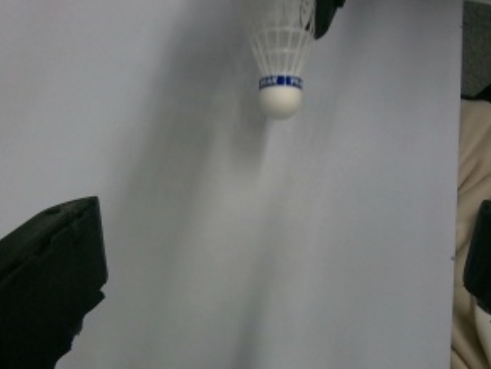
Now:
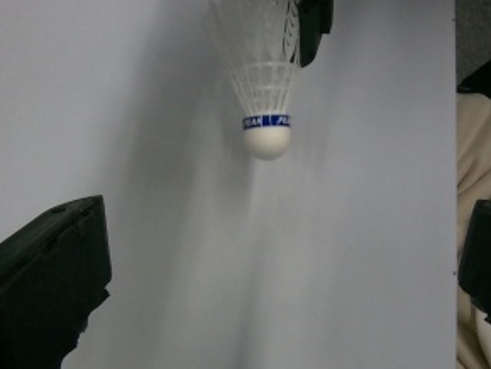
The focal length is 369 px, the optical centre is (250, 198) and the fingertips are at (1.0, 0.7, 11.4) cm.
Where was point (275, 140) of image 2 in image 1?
[287, 99]
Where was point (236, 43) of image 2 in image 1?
[257, 8]
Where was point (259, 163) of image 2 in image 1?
[273, 123]
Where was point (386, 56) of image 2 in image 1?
[394, 52]
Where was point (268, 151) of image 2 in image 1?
[281, 110]
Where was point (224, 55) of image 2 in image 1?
[246, 20]
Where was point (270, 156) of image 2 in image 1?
[282, 115]
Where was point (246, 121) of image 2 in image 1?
[262, 81]
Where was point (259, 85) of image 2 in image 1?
[276, 48]
